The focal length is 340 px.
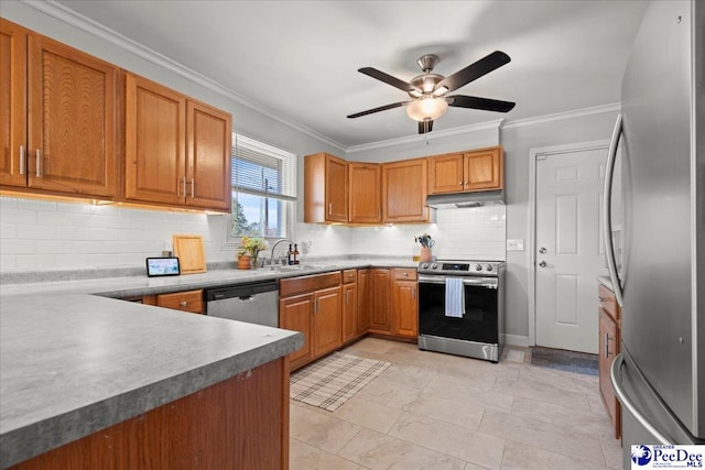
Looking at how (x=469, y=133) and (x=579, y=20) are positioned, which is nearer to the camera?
(x=579, y=20)

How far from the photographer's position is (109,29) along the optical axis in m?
2.34

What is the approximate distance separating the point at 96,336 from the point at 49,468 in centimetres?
46

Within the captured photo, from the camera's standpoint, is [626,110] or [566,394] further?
[566,394]

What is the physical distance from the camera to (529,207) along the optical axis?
3.97 metres

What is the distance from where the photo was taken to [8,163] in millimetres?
1708

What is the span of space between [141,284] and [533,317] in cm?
387

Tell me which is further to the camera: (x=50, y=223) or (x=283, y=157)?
(x=283, y=157)

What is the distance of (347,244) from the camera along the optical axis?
16.6ft

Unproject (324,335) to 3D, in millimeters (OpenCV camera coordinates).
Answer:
(-281, 1002, 3441)

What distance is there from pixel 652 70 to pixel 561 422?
2.27 meters

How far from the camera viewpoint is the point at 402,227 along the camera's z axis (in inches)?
189

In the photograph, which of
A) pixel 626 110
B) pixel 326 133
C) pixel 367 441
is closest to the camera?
pixel 626 110

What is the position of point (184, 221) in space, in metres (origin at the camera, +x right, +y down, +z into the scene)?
(-1.40, -0.11, 2.87)

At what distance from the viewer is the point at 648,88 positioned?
0.87m

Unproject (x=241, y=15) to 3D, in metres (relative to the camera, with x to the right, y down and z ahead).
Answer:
(-0.71, -1.40, 2.20)

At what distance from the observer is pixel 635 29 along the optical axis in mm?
2303

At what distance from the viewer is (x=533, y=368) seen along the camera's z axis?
10.7 ft

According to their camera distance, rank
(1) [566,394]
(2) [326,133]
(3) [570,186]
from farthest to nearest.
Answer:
(2) [326,133] → (3) [570,186] → (1) [566,394]

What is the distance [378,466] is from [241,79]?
10.1ft

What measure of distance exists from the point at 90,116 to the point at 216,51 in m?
1.03

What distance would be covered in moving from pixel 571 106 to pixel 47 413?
448 centimetres

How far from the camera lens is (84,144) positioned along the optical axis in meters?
1.99
